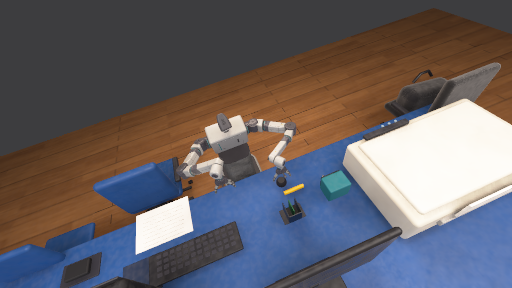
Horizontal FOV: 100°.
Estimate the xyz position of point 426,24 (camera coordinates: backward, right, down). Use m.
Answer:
(-4.631, 3.636, -2.548)

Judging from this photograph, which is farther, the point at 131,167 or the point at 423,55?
the point at 423,55

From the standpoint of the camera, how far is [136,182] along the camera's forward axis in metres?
1.913

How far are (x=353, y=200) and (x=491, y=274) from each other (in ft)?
2.790

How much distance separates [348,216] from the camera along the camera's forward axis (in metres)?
1.671

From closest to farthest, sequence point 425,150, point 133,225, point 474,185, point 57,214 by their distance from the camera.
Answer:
point 474,185 → point 425,150 → point 133,225 → point 57,214

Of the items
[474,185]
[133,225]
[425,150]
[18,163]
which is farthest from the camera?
[18,163]

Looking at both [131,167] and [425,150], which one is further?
[131,167]

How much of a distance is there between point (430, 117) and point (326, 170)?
0.925 metres

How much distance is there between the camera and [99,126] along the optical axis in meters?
4.110

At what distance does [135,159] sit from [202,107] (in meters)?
1.417

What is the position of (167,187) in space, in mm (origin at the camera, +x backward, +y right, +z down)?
(-2106, -858, 422)

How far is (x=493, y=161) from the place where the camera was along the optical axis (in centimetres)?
145.4

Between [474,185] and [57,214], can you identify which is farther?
[57,214]

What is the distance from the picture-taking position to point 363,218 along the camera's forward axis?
64.79 inches

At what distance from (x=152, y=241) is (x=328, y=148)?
175.0 cm

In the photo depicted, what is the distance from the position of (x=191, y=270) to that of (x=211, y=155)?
72.06 inches

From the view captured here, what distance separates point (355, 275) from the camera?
142.9 cm

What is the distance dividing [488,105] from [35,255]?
17.351 ft

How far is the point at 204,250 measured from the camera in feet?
5.380

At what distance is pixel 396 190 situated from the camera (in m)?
1.460

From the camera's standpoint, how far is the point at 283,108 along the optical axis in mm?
3648

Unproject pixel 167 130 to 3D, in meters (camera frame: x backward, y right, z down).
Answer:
(-3.742, -1.525, -0.233)
